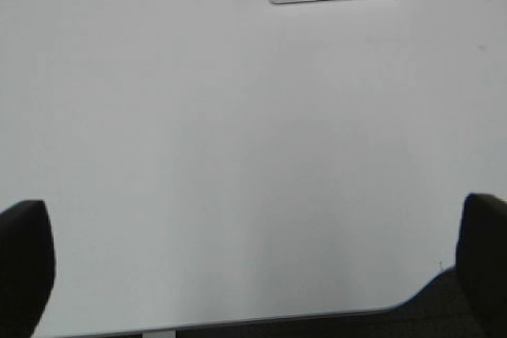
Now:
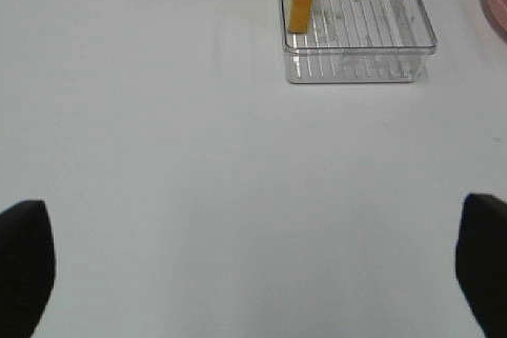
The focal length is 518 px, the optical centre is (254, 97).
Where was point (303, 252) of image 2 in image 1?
[291, 171]
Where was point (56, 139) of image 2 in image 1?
[40, 76]
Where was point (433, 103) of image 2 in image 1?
[420, 15]
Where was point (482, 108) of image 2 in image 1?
[469, 17]
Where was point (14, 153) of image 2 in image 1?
[0, 92]
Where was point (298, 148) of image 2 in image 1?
[283, 71]
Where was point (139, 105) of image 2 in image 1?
[121, 36]
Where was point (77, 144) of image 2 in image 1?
[62, 80]
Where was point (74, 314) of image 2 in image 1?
[75, 242]
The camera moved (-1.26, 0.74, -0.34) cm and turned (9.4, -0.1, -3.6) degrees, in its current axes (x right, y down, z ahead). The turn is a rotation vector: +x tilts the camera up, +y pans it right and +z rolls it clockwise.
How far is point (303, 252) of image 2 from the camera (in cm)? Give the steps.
In image 1: (291, 171)
Lens distortion: small
With the camera's turn undone = (291, 171) rotated by (-9.4, 0.1, 3.6) degrees = (286, 263)
Parallax in x = 286 - 303 = -17 px
Pixels from centre = 286 - 254 = 32 px
Depth = (focal length * move right - pixels from centre * move ahead) / parallax = (518 * (-1.26) - 32 * (-0.34)) / (-17) = (-652.68 - (-10.88)) / (-17) = -641.8 / (-17) = 37.8 cm
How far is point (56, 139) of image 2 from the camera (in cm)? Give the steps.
In image 1: (40, 76)
Lens distortion: small
With the camera's turn undone = (40, 76) rotated by (-9.4, 0.1, 3.6) degrees = (39, 148)
Parallax in x = 39 - 56 = -17 px
Pixels from centre = 39 - 254 = -215 px
Depth = (focal length * move right - pixels from centre * move ahead) / parallax = (518 * (-1.26) - (-215) * (-0.34)) / (-17) = (-652.68 - 73.1) / (-17) = -725.78 / (-17) = 42.7 cm
